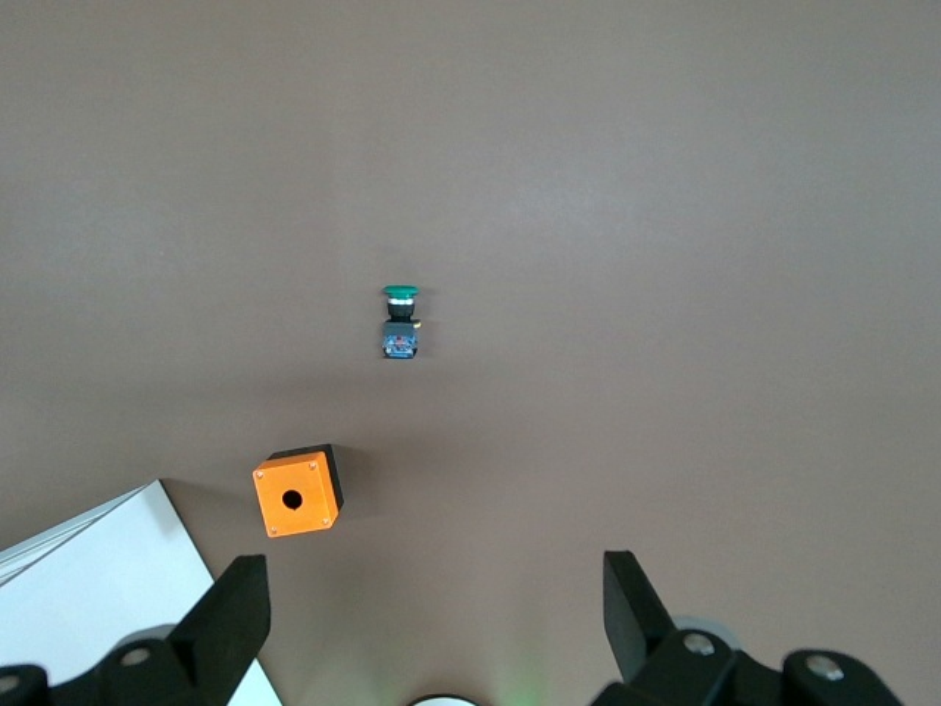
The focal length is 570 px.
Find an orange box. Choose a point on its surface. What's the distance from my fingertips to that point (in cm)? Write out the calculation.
Where the fingertips would meet: at (436, 562), depth ≈ 16.4 cm
Orange box: at (299, 491), depth ≈ 61.3 cm
Forward = object depth - fingertip depth = 61.3 - 16.4 = 44.9 cm
Right of the fingertips ≈ -17.8 cm
Down from the fingertips ≈ 8.8 cm
Straight-line distance = sqrt(forward^2 + right^2 + down^2) = sqrt(44.9^2 + (-17.8)^2 + 8.8^2) = 49.1 cm
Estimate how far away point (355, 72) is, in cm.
60.5
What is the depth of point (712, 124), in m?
0.61
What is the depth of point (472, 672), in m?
0.72
